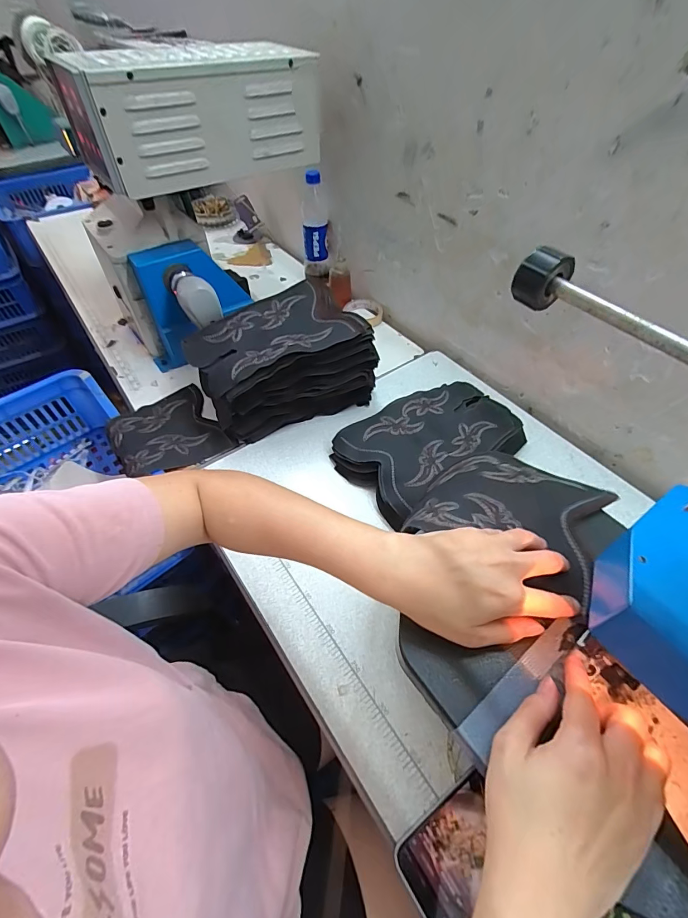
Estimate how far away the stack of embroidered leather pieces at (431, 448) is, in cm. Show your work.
Opposite edges: (355, 483), (488, 395)
Real span ≈ 25.6 cm
Span in the image = √((488 − 355)² + (483 − 395)²) = 159 px
Focal length ≈ 390 px
Distance = focal length × real span ÷ span in the image = 390 × 25.6 ÷ 159 = 62.8 cm
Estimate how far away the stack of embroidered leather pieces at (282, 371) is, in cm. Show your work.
Opposite edges: (210, 400), (369, 326)
Real span ≈ 29.2 cm
Span in the image = √((369 − 210)² + (400 − 326)²) = 175 px
Distance = focal length × real span ÷ span in the image = 390 × 29.2 ÷ 175 = 65.1 cm
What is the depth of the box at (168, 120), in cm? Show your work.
Opposite edges: (70, 127), (318, 97)
Real span ≈ 38.6 cm
Span in the image = √((318 − 70)² + (127 − 97)²) = 250 px
Distance = focal length × real span ÷ span in the image = 390 × 38.6 ÷ 250 = 60.2 cm
